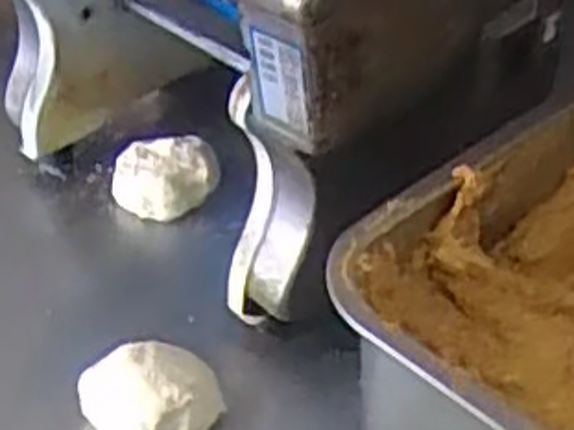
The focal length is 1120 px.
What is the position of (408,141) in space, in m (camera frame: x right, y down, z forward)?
(0.069, -0.042, 0.650)

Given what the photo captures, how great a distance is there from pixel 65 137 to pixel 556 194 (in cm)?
32.7

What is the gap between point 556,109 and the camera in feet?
2.050

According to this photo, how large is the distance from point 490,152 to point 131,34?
30.1 centimetres

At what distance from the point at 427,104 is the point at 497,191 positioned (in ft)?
0.219

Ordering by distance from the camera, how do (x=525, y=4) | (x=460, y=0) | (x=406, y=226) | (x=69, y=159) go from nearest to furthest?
(x=406, y=226), (x=460, y=0), (x=525, y=4), (x=69, y=159)

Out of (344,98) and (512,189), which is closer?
(344,98)

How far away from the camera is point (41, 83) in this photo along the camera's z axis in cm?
74.5

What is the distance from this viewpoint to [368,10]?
0.535 metres

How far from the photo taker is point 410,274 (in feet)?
1.897

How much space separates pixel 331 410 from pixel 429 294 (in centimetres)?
11.4

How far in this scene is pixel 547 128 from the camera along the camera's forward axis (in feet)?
2.018

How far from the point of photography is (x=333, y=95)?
539mm

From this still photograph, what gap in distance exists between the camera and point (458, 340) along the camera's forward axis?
59.4 cm

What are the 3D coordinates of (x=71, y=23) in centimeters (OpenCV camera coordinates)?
(-14.2, -12.7, 73.0)

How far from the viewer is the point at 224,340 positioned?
27.51 inches

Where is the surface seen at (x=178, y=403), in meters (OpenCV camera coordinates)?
(-0.059, 0.102, 0.609)

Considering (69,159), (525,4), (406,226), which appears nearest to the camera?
(406,226)

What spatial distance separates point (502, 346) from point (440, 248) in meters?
0.060

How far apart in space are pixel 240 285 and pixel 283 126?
4.70 inches

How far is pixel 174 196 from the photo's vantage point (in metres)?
0.743
